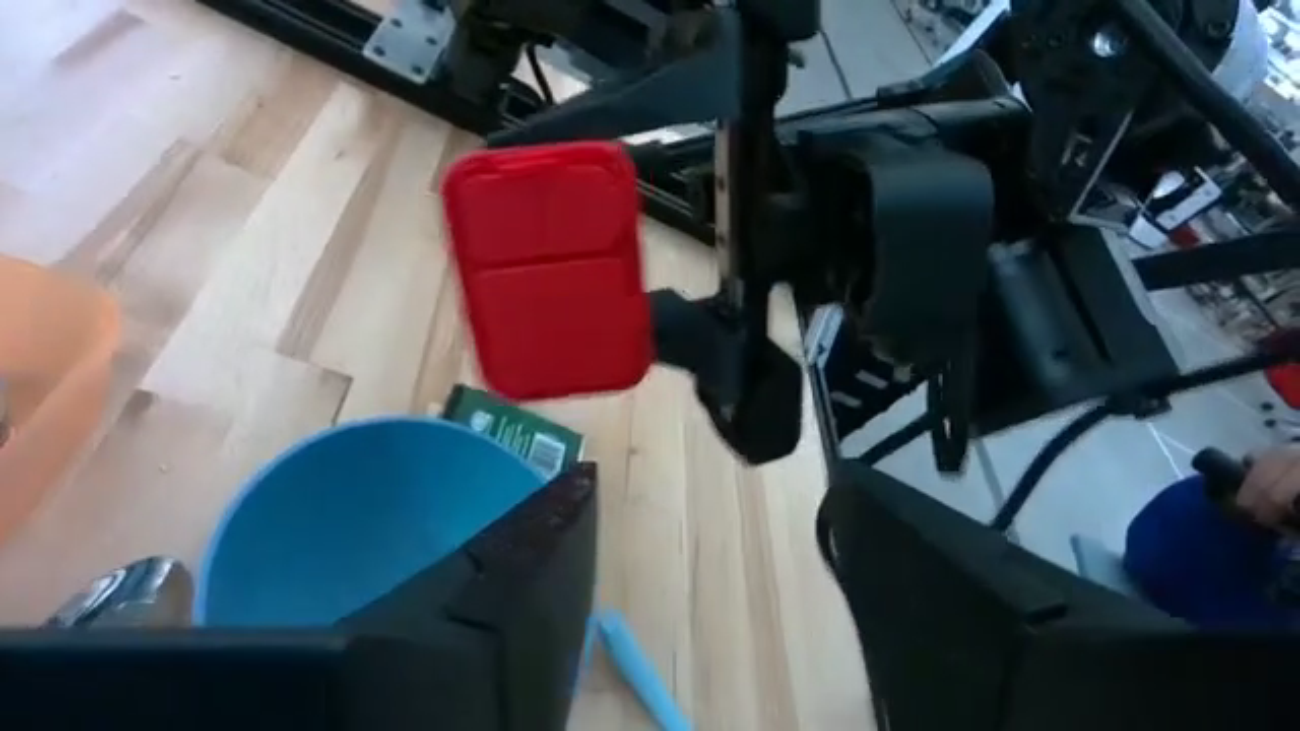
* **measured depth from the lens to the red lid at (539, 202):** 15.5 cm
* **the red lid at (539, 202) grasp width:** 4.4 cm
